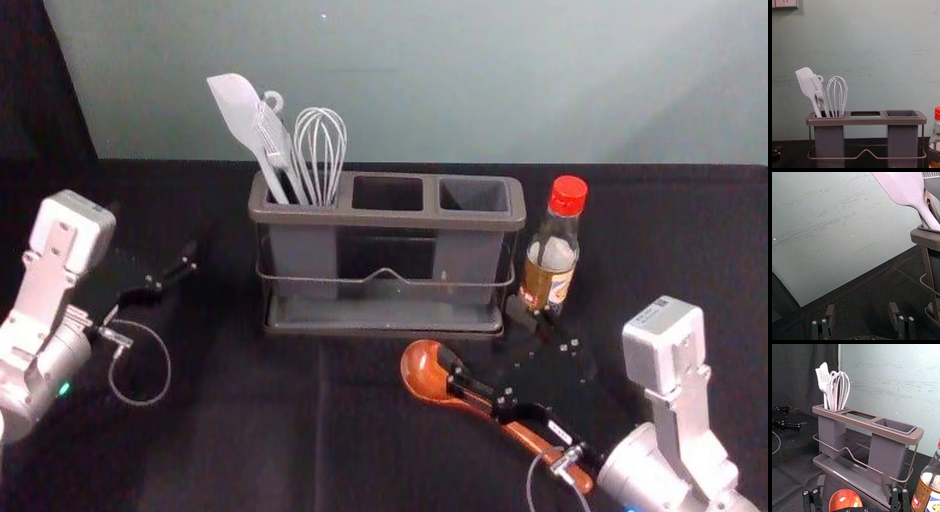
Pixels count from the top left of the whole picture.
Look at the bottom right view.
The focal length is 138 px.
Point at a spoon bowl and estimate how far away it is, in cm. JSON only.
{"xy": [844, 500], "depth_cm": 25.1}
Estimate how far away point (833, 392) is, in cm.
30.0
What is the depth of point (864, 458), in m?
0.423
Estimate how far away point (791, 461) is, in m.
0.386
